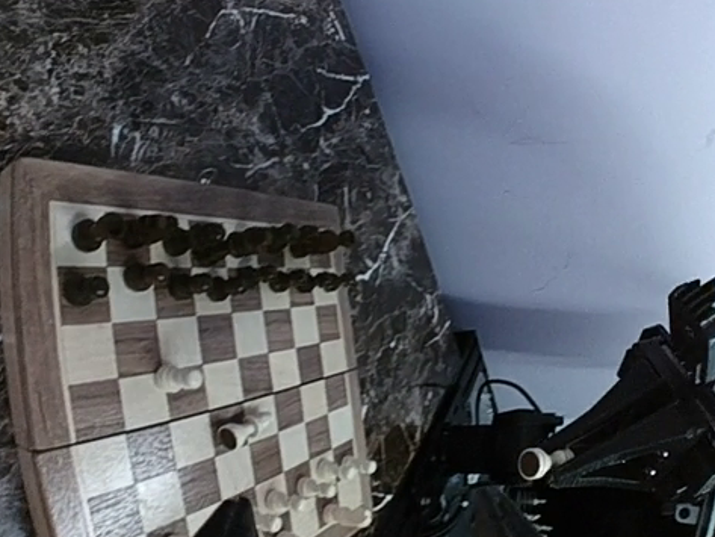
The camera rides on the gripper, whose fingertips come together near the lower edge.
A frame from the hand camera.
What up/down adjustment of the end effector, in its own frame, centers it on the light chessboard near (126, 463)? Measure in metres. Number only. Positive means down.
0.115
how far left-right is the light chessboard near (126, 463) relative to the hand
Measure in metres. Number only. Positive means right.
-0.123
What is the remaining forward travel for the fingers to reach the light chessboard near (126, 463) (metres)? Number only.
0.110
